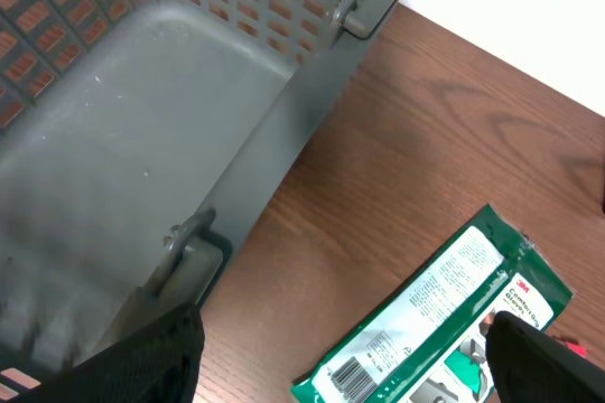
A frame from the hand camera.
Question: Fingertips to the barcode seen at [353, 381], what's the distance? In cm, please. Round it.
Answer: about 28 cm

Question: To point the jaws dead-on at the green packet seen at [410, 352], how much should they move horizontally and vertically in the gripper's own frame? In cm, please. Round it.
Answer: right: 7 cm / down: 22 cm

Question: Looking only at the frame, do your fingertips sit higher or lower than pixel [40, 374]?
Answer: higher

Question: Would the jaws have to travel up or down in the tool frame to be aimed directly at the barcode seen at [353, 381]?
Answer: down

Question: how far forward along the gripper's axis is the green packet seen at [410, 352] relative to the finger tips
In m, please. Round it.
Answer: about 0.19 m

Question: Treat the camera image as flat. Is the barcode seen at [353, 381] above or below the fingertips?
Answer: below

